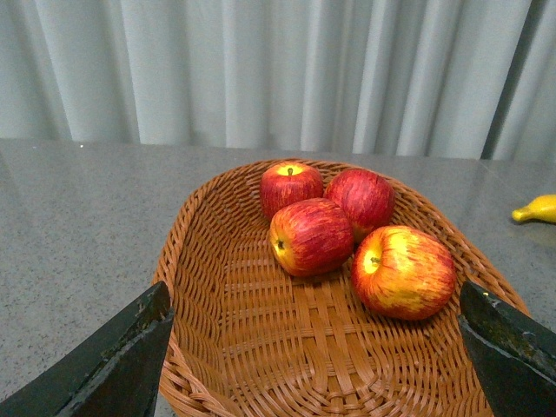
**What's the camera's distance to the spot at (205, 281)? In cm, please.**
28.0 cm

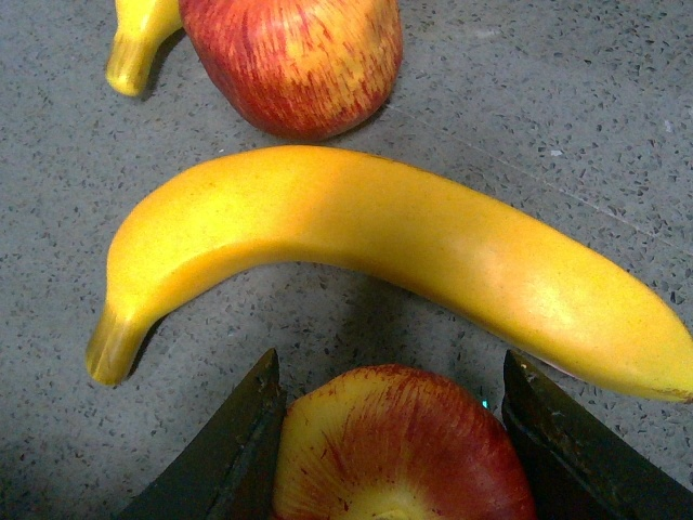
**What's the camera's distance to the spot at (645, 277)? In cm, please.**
14.3 cm

